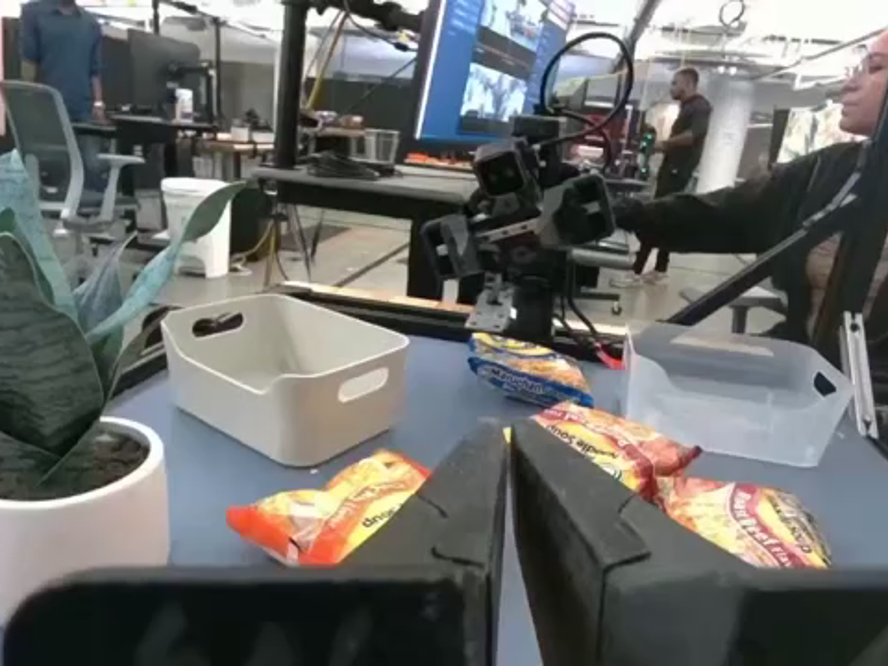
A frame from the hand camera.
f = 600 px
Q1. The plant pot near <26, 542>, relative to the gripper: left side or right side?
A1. left

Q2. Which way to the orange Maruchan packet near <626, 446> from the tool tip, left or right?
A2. right

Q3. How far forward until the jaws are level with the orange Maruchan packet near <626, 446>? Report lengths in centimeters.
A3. 31.1

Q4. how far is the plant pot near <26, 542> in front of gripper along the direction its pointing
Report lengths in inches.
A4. 5.3

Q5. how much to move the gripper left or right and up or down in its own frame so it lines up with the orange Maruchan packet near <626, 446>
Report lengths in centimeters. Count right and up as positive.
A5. 12.3, -18.2

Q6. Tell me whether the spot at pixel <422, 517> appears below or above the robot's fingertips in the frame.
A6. below

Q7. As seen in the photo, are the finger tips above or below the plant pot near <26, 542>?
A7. above

